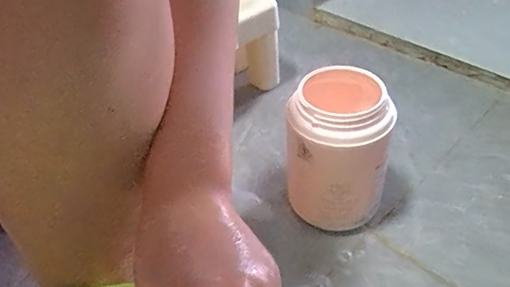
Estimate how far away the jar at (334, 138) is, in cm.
54.1
